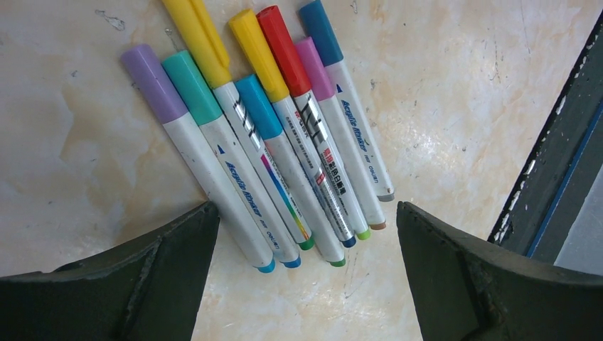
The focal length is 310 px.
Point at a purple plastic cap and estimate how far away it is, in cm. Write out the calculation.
Location: (139, 58)
Edge pixels: (142, 91), (167, 75)
Apparent size = sqrt((167 - 142)**2 + (91 - 75)**2) = 30 px
Actual size ~ 1.2 cm
Distance = focal length * actual size / apparent size = 310 * 1.2 / 30 = 12.4 cm
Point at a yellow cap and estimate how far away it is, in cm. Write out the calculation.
Location: (244, 23)
Edge pixels: (250, 61), (270, 51)
Apparent size = sqrt((270 - 250)**2 + (61 - 51)**2) = 22 px
Actual size ~ 1.0 cm
Distance = focal length * actual size / apparent size = 310 * 1.0 / 22 = 14.1 cm
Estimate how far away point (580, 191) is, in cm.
32.6
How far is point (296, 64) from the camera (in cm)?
14.6
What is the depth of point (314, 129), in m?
0.160
